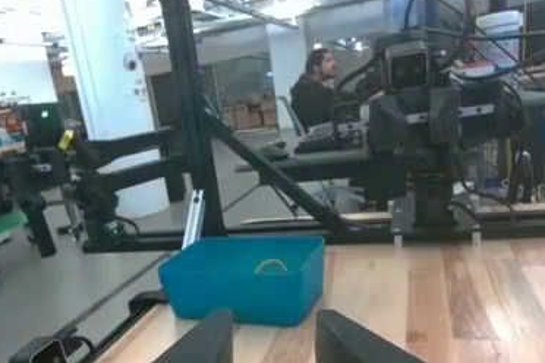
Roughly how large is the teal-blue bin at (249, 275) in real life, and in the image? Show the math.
Real span: about 19.1 cm
Edge pixels: (161, 281), (323, 281)
Span in pixels = 323 - 161 = 162 px
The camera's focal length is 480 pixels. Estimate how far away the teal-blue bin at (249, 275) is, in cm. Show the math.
Depth = focal length * real span / span in pixels = 480 * 19.1 / 162 = 56.6 cm
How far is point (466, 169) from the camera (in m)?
0.681
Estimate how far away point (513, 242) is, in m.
0.664
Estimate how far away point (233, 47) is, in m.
4.229
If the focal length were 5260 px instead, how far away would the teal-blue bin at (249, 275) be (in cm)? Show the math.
Depth = focal length * real span / span in pixels = 5260 * 19.1 / 162 = 620.2 cm
